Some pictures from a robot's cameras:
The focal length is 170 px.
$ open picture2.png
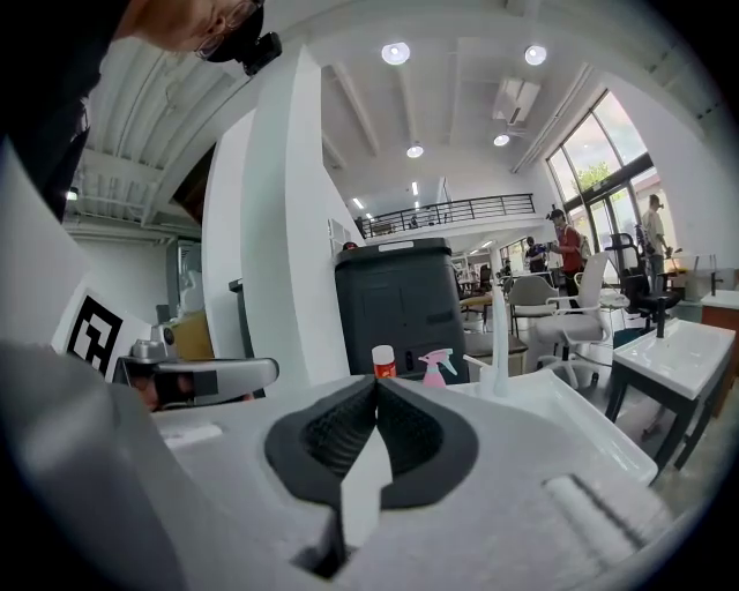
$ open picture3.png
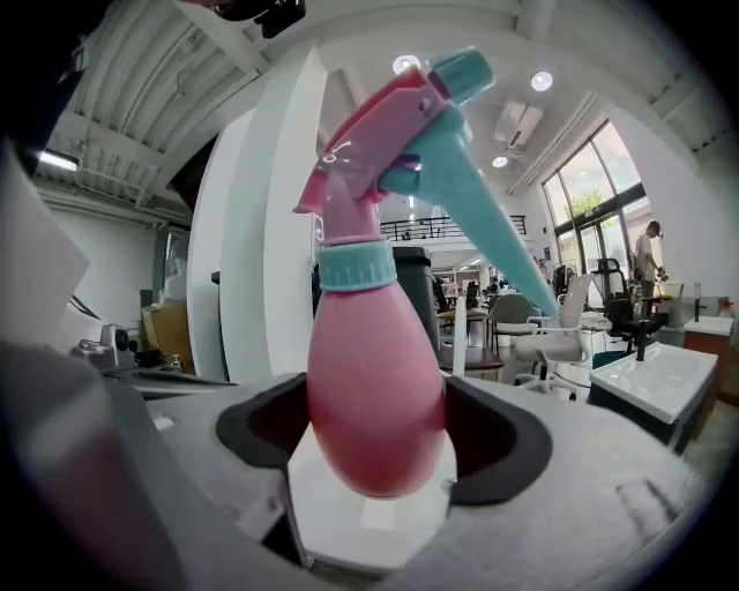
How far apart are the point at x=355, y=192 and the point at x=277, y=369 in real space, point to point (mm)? 513 mm
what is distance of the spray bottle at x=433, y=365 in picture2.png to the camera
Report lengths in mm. 444 mm
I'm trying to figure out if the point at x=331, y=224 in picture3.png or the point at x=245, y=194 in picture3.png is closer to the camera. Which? The point at x=331, y=224 in picture3.png
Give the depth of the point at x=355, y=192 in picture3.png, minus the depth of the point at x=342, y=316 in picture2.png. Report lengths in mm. -649 mm
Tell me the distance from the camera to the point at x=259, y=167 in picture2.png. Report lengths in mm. 441 mm
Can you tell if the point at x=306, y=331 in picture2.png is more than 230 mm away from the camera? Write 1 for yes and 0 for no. 1
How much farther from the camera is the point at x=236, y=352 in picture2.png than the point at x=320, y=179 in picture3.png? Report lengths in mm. 947 mm
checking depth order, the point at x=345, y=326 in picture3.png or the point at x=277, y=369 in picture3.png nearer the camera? The point at x=345, y=326 in picture3.png
